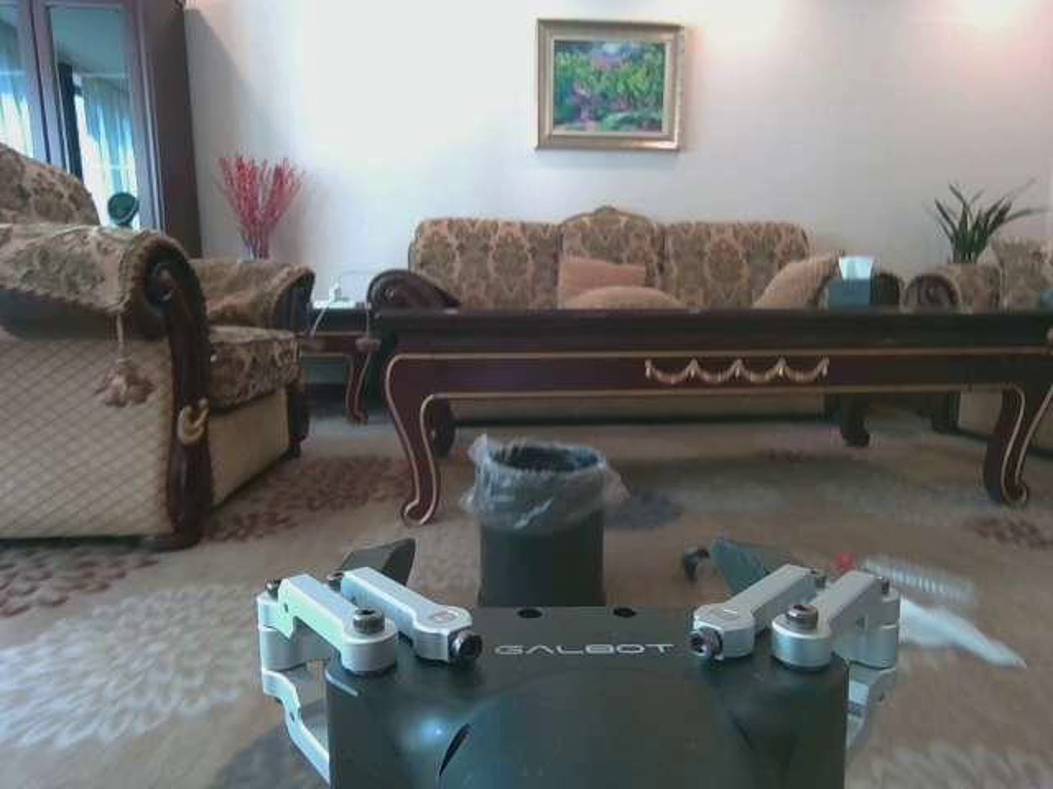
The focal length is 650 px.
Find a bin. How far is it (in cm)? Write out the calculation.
Location: (542, 523)
Opposite edges: (475, 520), (604, 524)
Size in the image = sqrt((604 - 475)^2 + (524 - 520)^2) = 129 px
Real size: about 21.1 cm
Depth = focal length * real size / size in the image = 650 * 21.1 / 129 = 106.3 cm
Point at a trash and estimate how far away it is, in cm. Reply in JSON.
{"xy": [946, 617], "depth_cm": 107.3}
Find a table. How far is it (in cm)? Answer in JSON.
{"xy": [708, 329], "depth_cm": 152.5}
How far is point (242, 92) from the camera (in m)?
3.369
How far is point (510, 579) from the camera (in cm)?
105.2
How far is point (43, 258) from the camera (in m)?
1.124
